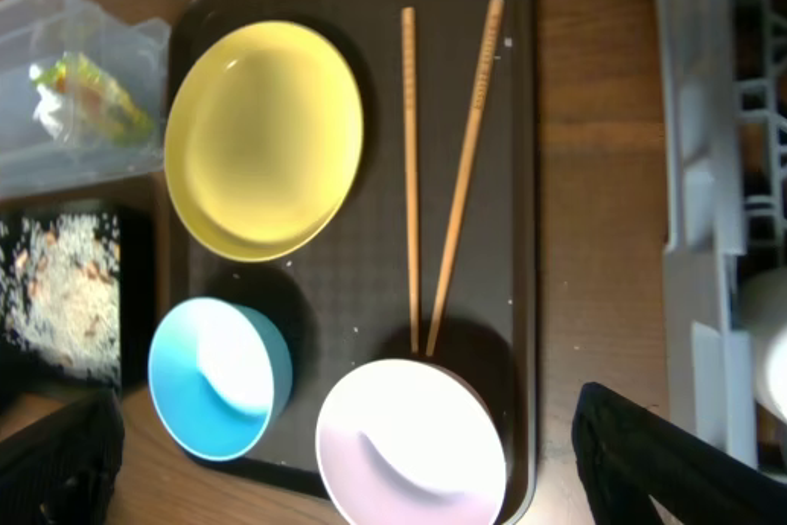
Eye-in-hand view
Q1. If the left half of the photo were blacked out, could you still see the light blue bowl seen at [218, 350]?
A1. No.

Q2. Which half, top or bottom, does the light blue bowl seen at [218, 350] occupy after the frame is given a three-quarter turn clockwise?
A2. Bottom.

